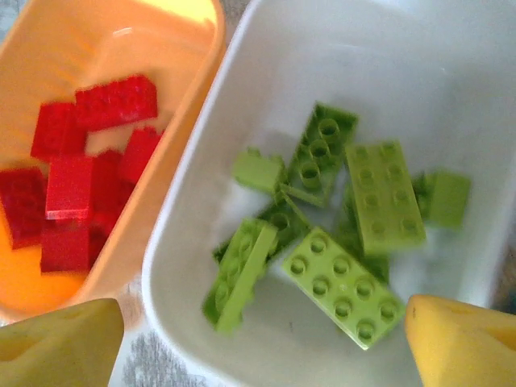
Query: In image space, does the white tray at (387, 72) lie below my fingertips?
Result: no
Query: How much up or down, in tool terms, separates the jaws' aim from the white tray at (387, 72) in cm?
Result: up: 5.5 cm
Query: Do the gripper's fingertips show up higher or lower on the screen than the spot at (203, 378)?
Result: higher
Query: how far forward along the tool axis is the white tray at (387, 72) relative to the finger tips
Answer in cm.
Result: 17.4 cm
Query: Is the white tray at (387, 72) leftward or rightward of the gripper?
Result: right
